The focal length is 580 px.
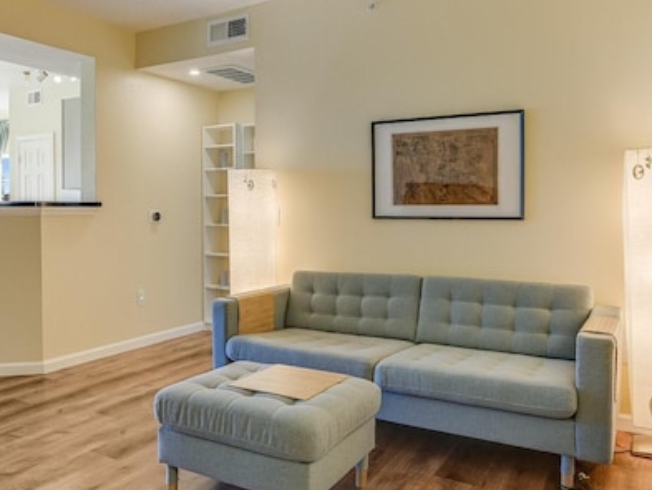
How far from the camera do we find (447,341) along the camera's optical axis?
11.5 ft

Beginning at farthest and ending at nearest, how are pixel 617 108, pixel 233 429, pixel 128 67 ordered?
pixel 128 67, pixel 617 108, pixel 233 429

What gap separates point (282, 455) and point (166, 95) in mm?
4139

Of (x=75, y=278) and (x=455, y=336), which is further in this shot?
(x=75, y=278)

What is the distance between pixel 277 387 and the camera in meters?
2.50

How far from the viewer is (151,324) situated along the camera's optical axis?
5315 millimetres

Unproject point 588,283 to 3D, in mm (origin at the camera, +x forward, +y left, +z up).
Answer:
(3502, -1519, -217)

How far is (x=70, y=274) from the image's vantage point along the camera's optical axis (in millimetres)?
4567

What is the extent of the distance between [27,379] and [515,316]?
339cm

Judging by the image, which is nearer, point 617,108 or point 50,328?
point 617,108

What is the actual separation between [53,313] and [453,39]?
355 centimetres

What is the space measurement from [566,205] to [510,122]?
603mm

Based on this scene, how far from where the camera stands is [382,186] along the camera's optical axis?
4059mm

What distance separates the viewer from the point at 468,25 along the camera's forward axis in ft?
12.2

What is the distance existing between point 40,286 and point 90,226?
0.65m

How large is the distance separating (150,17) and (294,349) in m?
3.10

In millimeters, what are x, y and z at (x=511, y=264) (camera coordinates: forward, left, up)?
(3702, -1148, -119)

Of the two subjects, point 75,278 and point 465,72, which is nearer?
point 465,72

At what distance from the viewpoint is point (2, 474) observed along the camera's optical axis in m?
2.71

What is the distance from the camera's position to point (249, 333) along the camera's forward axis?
3.70 metres

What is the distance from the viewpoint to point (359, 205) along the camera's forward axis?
4.18m

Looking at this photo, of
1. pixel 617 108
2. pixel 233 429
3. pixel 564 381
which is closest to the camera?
pixel 233 429

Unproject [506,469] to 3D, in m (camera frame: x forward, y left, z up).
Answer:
(2.95, -0.87, -1.08)
